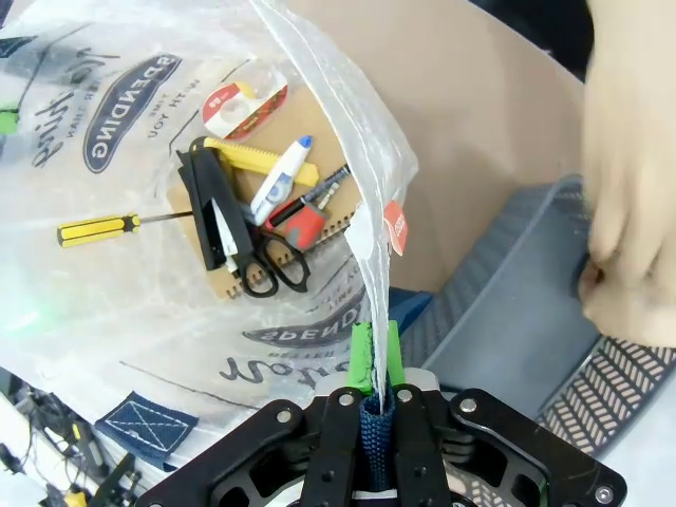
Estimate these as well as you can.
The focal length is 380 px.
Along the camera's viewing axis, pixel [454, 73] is 14.0 inches out.
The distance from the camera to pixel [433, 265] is 15.3 inches.
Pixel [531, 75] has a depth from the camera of 13.5 inches.
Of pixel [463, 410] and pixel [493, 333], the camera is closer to pixel [463, 410].
